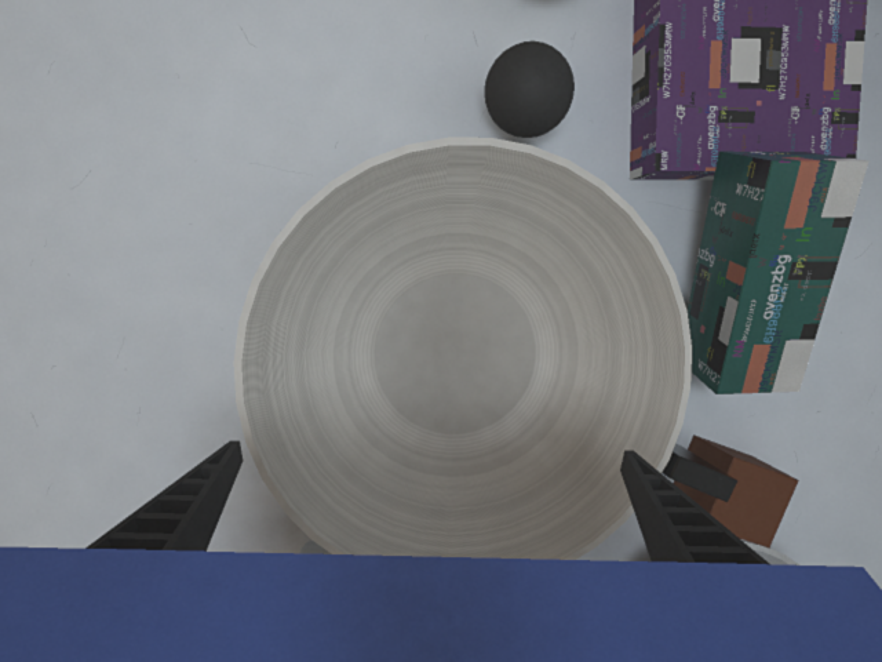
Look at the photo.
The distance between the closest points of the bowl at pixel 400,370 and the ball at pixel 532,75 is 2.4 cm.
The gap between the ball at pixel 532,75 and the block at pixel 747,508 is 17.3 cm.
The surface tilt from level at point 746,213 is 90 degrees.
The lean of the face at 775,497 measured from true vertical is 90 degrees.
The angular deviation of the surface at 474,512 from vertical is 39 degrees.
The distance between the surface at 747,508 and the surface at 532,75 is 22.1 cm.
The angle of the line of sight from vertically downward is 9 degrees.
